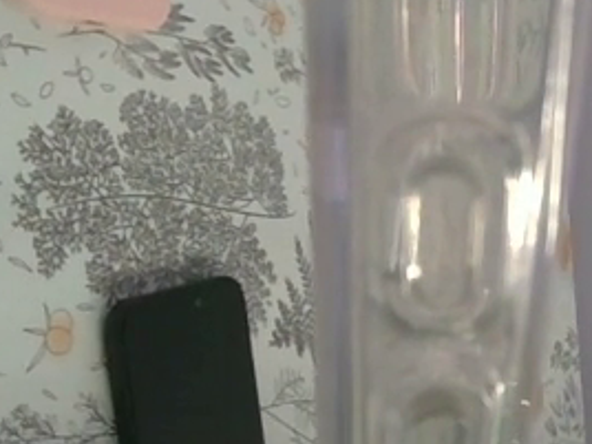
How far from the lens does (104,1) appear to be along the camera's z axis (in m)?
0.344

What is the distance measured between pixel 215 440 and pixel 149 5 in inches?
6.54

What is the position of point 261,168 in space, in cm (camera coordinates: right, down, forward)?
(-1.4, -2.4, 43.1)

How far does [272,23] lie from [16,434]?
0.743 ft

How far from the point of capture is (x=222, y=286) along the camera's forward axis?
0.382 m

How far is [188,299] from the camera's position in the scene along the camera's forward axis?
366mm

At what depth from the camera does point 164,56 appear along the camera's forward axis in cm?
38.4

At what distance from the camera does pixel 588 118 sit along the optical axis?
2.748 ft

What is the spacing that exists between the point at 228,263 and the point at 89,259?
77 mm

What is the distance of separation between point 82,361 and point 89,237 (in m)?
0.043

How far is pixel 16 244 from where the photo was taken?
316 millimetres

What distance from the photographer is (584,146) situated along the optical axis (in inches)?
32.97

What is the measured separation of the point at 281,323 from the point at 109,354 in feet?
0.360

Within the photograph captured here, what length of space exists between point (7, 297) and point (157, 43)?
12.4 centimetres

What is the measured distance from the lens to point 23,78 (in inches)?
12.79

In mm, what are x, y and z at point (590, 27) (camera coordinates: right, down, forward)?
(268, -176, 843)

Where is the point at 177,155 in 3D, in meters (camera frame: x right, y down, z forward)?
(-0.046, -0.026, 0.385)

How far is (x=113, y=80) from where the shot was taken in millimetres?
360
